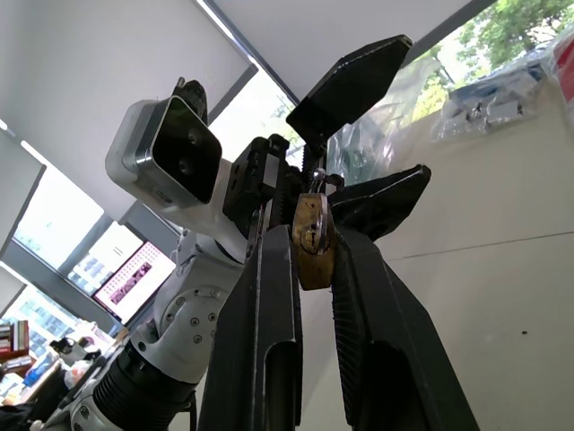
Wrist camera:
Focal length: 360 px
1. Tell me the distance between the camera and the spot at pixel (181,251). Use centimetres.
22.1
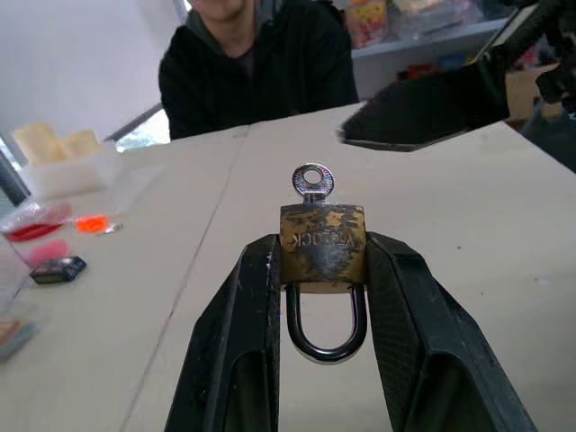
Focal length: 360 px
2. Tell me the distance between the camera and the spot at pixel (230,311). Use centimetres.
6.6
